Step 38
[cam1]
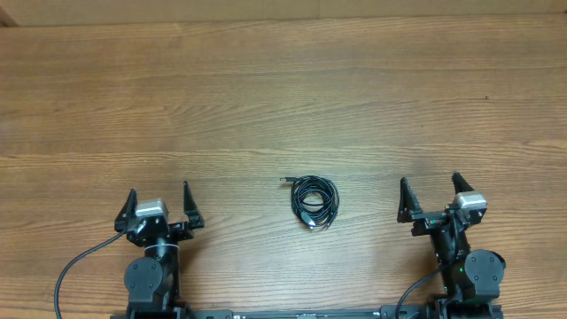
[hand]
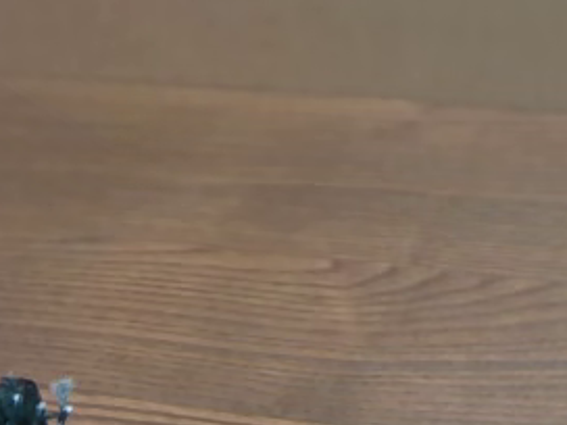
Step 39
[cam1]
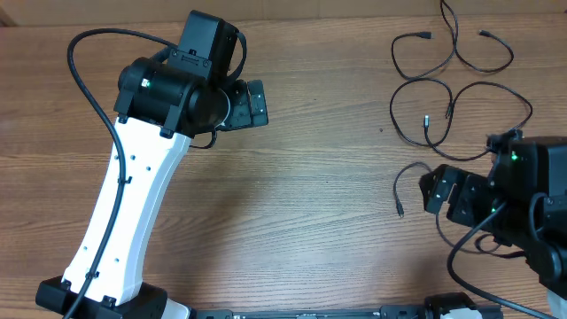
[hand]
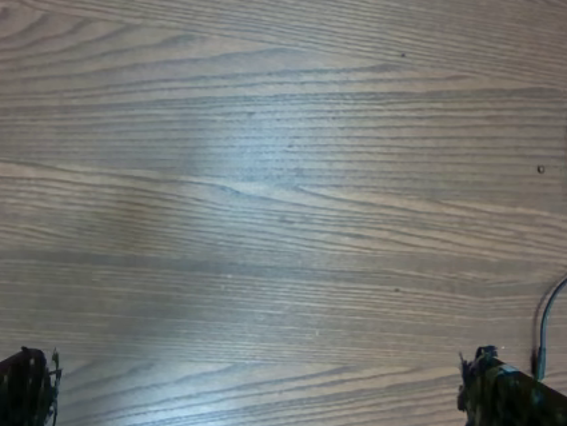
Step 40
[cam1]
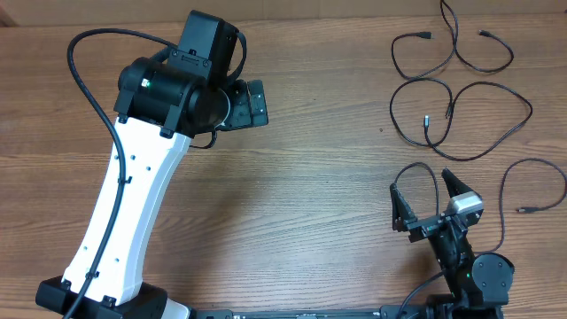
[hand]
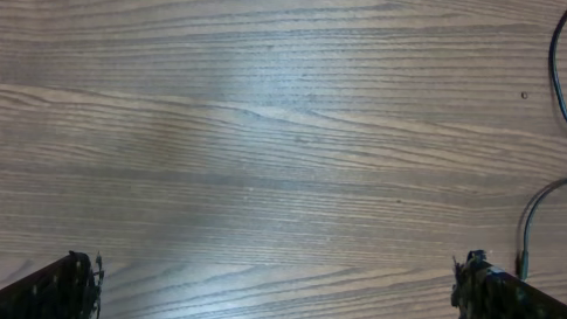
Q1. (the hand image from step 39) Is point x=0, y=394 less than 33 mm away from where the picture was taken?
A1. no

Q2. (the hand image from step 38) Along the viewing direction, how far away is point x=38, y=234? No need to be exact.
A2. It's about 463 mm away.

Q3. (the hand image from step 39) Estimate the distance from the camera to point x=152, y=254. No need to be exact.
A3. Somewhere near 366 mm.

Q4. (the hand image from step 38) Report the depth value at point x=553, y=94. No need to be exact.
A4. 576 mm, roughly.

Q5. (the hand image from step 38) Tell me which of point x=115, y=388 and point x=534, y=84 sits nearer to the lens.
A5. That's point x=115, y=388.

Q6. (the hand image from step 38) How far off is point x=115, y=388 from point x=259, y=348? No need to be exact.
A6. They're about 70 mm apart.

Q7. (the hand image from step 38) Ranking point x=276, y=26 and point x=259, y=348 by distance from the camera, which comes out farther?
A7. point x=276, y=26

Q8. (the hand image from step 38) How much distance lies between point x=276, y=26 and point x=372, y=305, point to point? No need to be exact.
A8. I'd say 332 mm.

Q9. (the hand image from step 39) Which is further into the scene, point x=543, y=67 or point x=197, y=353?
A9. The farther one is point x=543, y=67.

